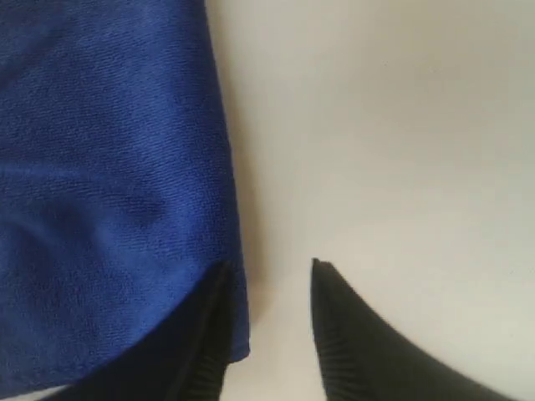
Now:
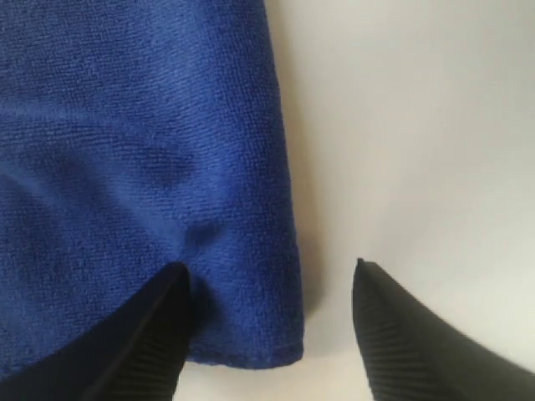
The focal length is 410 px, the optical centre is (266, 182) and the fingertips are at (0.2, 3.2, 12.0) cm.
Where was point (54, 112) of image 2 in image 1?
[55, 171]
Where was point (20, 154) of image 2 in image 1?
[29, 206]
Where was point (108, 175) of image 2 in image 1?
[97, 219]
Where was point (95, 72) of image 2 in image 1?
[87, 138]
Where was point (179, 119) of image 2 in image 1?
[153, 174]
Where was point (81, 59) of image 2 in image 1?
[76, 129]
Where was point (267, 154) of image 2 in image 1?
[222, 200]
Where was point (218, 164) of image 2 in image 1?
[184, 208]
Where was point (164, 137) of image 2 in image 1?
[141, 188]
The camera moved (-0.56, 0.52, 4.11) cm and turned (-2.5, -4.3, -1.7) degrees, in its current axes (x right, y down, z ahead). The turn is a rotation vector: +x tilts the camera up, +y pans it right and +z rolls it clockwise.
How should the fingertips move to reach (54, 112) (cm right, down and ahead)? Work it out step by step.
Same point in image 1: (55, 171)
Lens distortion: small
Corrected for the turn = (55, 171) rotated by (2.5, 4.3, 1.7) degrees = (93, 148)
Shift in x = 93 - 54 = 39 px
Pixels from centre = 93 - 266 = -173 px
Depth = (focal length · move right - pixels from centre · move ahead) / shift = (410 · (-0.56) - (-173) · 4.11) / 39 = (-229.6 - (-711.03)) / 39 = 481.43 / 39 = 12.3 cm
Right of the camera = (x - centre x) · depth / focal length = (54 - 266) · 12.3 / 410 = -6.4 cm
Down from the camera = (y - centre y) · depth / focal length = (112 - 182) · 12.3 / 410 = -2.1 cm
Offset = (right, down, depth) - fingertips = (-6.4, -2.1, 12.3) - (0.2, 3.2, 12.0) = (-6.6, -5.3, 0.3) cm
Between the fingers? no
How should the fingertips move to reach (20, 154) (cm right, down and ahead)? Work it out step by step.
Same point in image 1: (29, 206)
Lens distortion: small
Corrected for the turn = (29, 206) rotated by (2.5, 4.3, 1.7) degrees = (68, 181)
Shift in x = 68 - 20 = 48 px
Pixels from centre = 68 - 266 = -198 px
Depth = (focal length · move right - pixels from centre · move ahead) / shift = (410 · (-0.56) - (-198) · 4.11) / 48 = (-229.6 - (-813.78)) / 48 = 584.18 / 48 = 12.2 cm
Right of the camera = (x - centre x) · depth / focal length = (20 - 266) · 12.2 / 410 = -7.3 cm
Down from the camera = (y - centre y) · depth / focal length = (154 - 182) · 12.2 / 410 = -0.8 cm
Offset = (right, down, depth) - fingertips = (-7.3, -0.8, 12.2) - (0.2, 3.2, 12.0) = (-7.5, -4.0, 0.2) cm
Between the fingers? no
